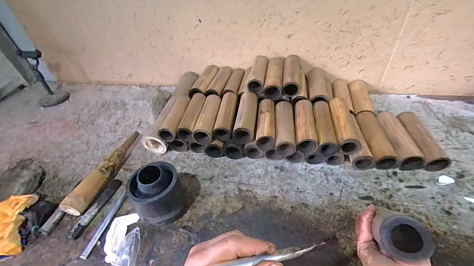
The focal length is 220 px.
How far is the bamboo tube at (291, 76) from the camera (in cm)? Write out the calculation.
Opposite edges: (293, 55), (290, 97)
Physical size: about 13.8 cm
Size in the image = sqrt((293 - 290)^2 + (97 - 55)^2) = 42 px
Distance = focal length * physical size / size in the image = 220 * 13.8 / 42 = 72.3 cm
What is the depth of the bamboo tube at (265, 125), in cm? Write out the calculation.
Opposite edges: (267, 99), (265, 151)
Physical size: about 15.0 cm
Size in the image = sqrt((267 - 265)^2 + (151 - 99)^2) = 52 px
Distance = focal length * physical size / size in the image = 220 * 15.0 / 52 = 63.5 cm
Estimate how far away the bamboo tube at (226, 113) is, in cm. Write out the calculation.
Opposite edges: (229, 92), (220, 141)
Physical size: about 15.1 cm
Size in the image = sqrt((229 - 220)^2 + (141 - 92)^2) = 50 px
Distance = focal length * physical size / size in the image = 220 * 15.1 / 50 = 66.4 cm
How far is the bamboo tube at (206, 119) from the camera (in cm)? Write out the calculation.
Opposite edges: (212, 94), (200, 144)
Physical size: about 15.4 cm
Size in the image = sqrt((212 - 200)^2 + (144 - 94)^2) = 51 px
Distance = focal length * physical size / size in the image = 220 * 15.4 / 51 = 66.4 cm
